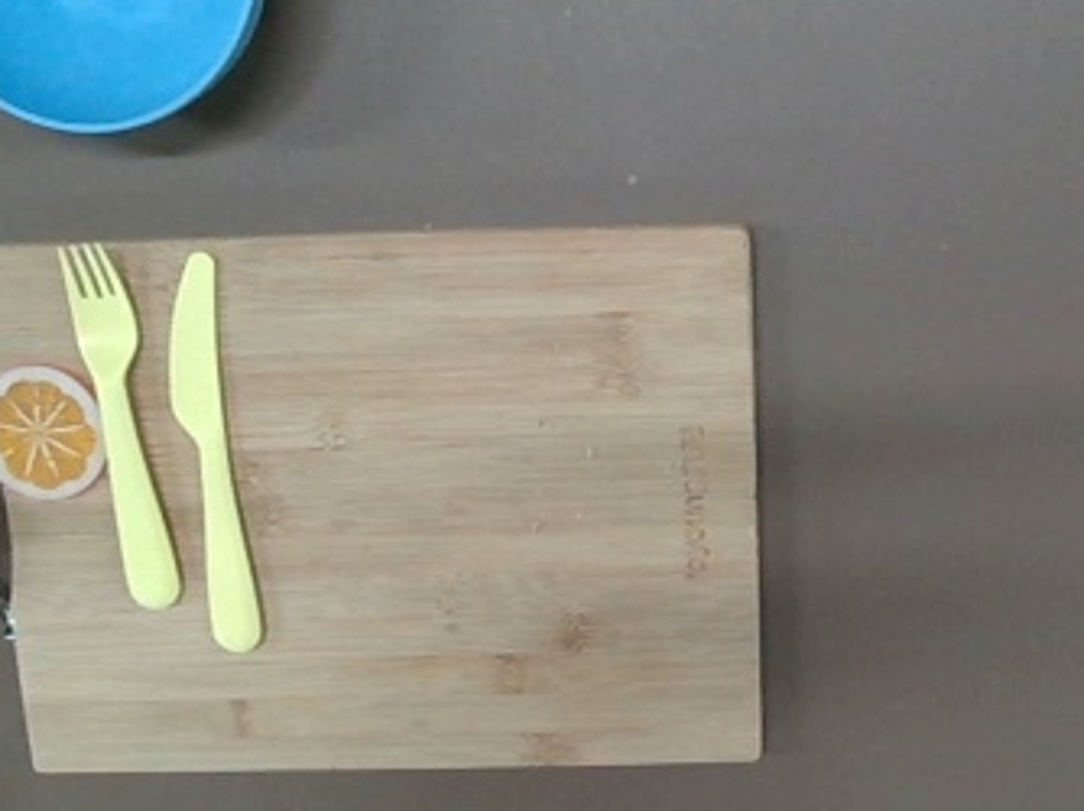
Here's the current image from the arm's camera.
Query: Tell me if the cutting board at (494, 426) would slide into a 24 centimeters opening without touching the sides.
Result: no
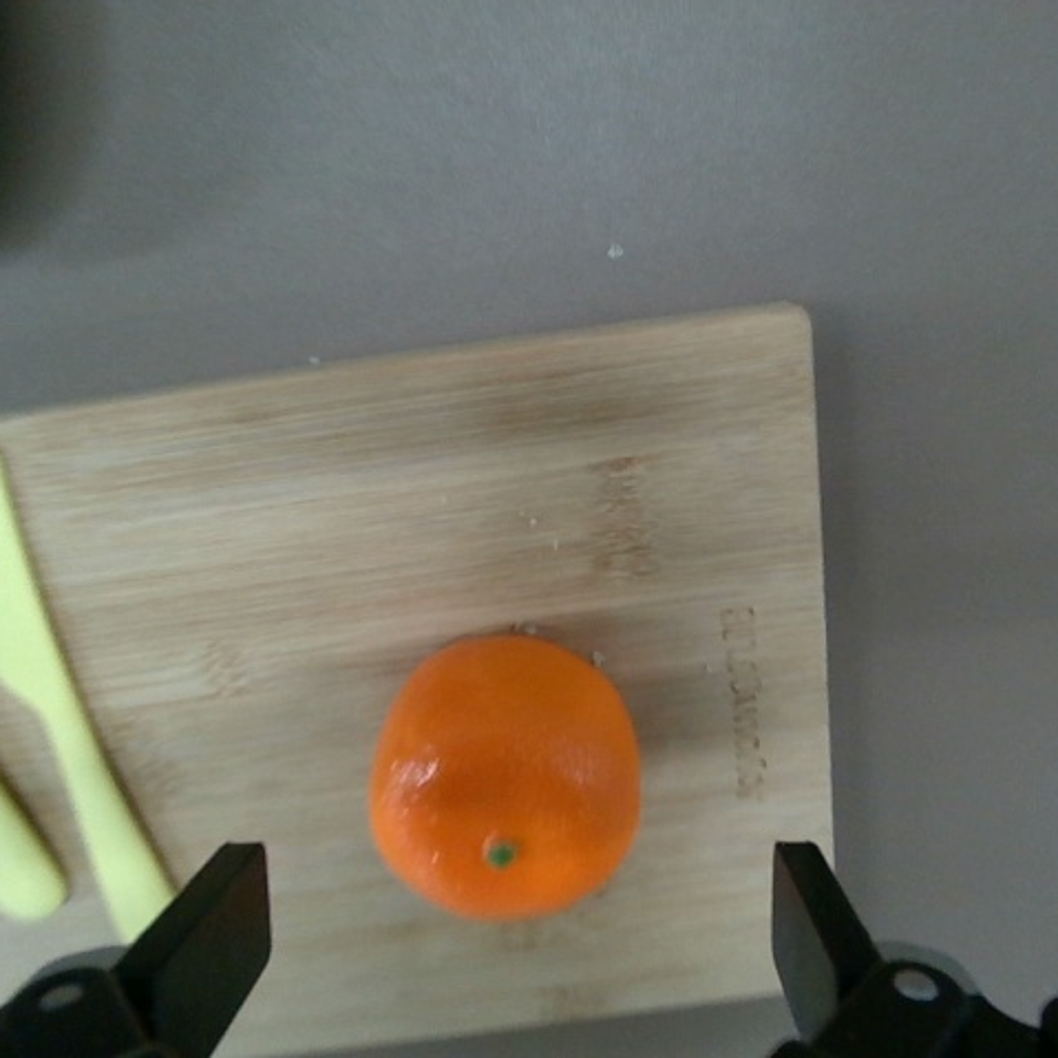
Query: Tell me if the orange at (504, 783) would slide into a 3 centimeters opening without touching the sides.
Result: no
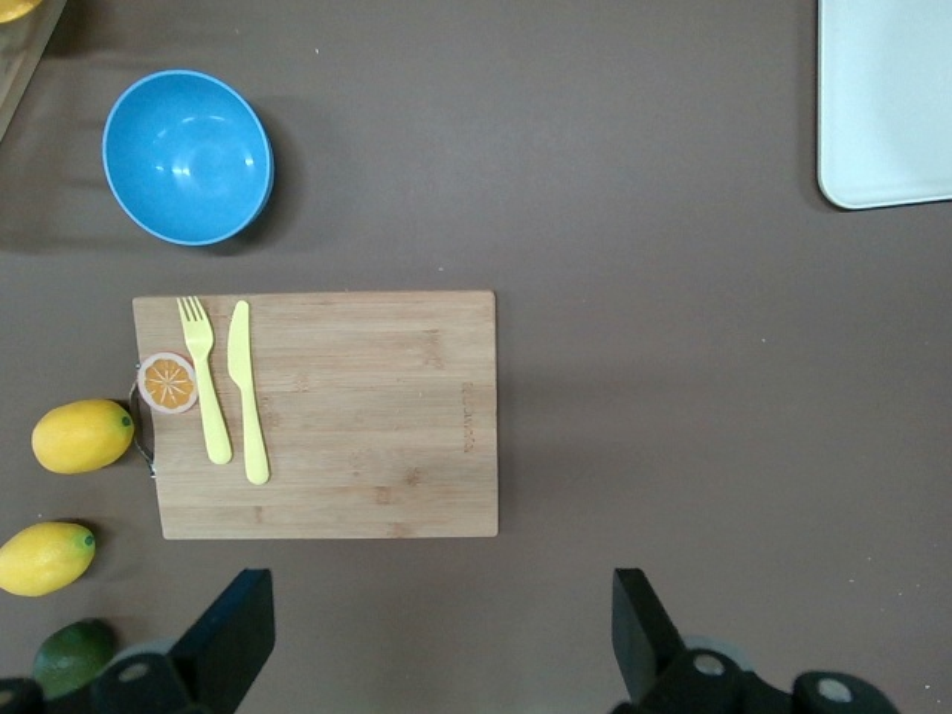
Query: Tell me if the small orange slice would slide into a 7 centimeters opening without touching the sides.
Result: yes
